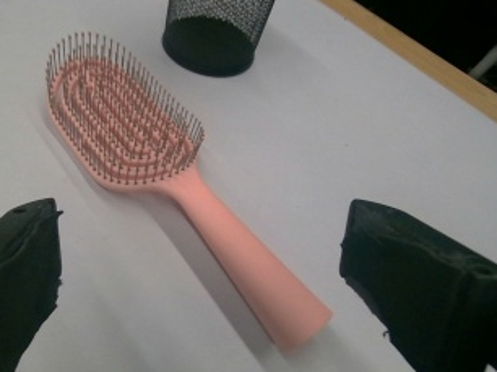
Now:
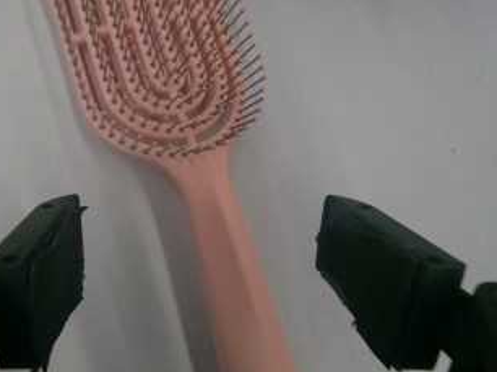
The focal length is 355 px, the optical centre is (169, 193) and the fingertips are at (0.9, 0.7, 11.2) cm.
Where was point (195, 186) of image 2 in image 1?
[185, 191]
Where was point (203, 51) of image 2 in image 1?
[158, 127]
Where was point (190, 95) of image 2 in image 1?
[159, 148]
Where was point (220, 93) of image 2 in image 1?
[176, 142]
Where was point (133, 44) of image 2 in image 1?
[116, 134]
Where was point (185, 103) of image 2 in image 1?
[159, 152]
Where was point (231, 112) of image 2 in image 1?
[188, 149]
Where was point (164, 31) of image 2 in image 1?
[131, 124]
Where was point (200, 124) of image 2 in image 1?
[172, 160]
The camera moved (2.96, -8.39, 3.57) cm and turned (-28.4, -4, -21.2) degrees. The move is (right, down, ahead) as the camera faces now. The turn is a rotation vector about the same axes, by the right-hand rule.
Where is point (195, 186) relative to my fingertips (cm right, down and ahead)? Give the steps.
Match in image 1: (185, 191)
Lens distortion: small
Without the rotation = (185, 191) rotated by (28.4, 4, 21.2) degrees = (249, 15)
Parallax in y = 15 - 186 = -171 px
Pixels from centre = 15 - 193 = -178 px
Depth = (focal length * move down - pixels from centre * move ahead) / parallax = (355 * (-8.39) - (-178) * 3.57) / (-171) = (-2978.45 - (-635.46)) / (-171) = -2342.99 / (-171) = 13.7 cm
Right of the camera = (x - centre x) * depth / focal length = (195 - 169) * 13.7 / 355 = 1.0 cm
Down from the camera = (y - centre y) * depth / focal length = (186 - 193) * 13.7 / 355 = -0.3 cm
Offset = (right, down, depth) - fingertips = (1.0, -0.3, 13.7) - (0.9, 0.7, 11.2) = (0.1, -1.0, 2.5) cm
Between the fingers? no
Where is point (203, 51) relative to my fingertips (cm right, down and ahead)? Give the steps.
Match in image 1: (158, 127)
Lens distortion: small
Without the rotation = (158, 127) rotated by (28.4, 4, 21.2) degrees = (253, -83)
Parallax in y = -83 - 51 = -134 px
Pixels from centre = -83 - 193 = -276 px
Depth = (focal length * move down - pixels from centre * move ahead) / parallax = (355 * (-8.39) - (-276) * 3.57) / (-134) = (-2978.45 - (-985.32)) / (-134) = -1993.13 / (-134) = 14.9 cm
Right of the camera = (x - centre x) * depth / focal length = (203 - 169) * 14.9 / 355 = 1.4 cm
Down from the camera = (y - centre y) * depth / focal length = (51 - 193) * 14.9 / 355 = -6.0 cm
Offset = (right, down, depth) - fingertips = (1.4, -6.0, 14.9) - (0.9, 0.7, 11.2) = (0.5, -6.7, 3.7) cm
Between the fingers? no
